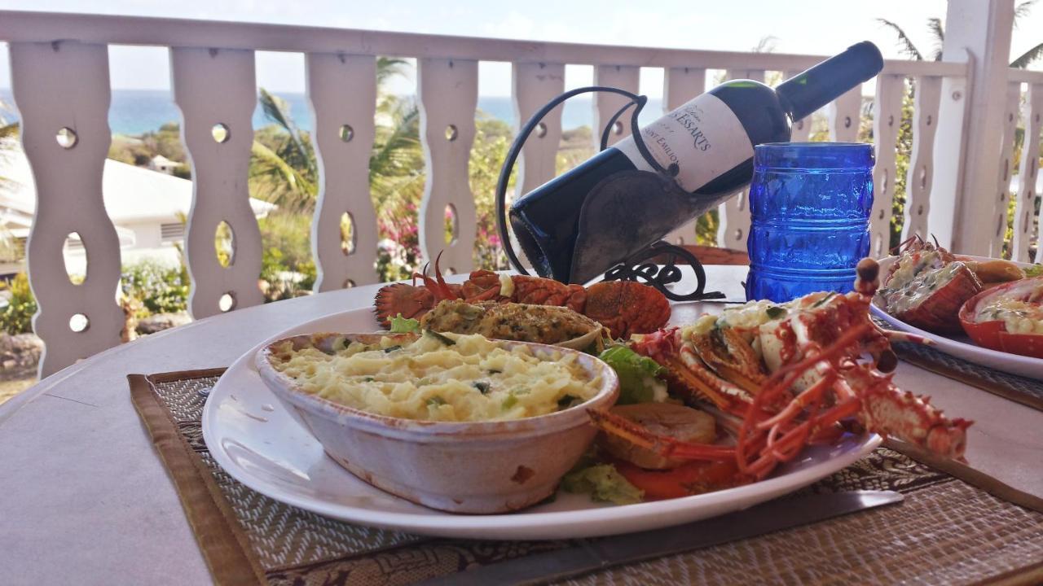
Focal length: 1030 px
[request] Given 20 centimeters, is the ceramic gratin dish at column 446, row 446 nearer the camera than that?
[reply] No.
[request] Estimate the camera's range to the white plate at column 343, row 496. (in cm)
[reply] 41.4
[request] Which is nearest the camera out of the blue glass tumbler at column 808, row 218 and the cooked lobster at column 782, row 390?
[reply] cooked lobster
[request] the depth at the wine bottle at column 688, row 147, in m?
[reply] 0.721
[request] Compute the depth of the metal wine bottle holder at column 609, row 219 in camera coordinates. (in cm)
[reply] 73.2
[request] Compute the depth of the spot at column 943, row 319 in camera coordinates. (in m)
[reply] 0.618
